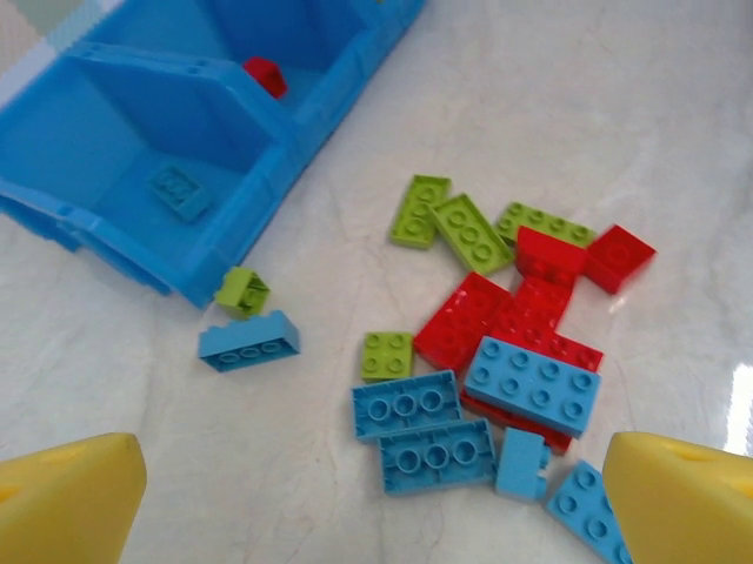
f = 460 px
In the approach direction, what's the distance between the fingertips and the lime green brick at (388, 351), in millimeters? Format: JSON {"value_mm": 179}
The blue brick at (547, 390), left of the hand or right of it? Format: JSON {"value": "right"}
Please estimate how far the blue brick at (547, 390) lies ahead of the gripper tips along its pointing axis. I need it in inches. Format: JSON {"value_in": 4.7}
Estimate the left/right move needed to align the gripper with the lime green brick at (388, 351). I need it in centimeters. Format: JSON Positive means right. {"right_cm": 1.2}
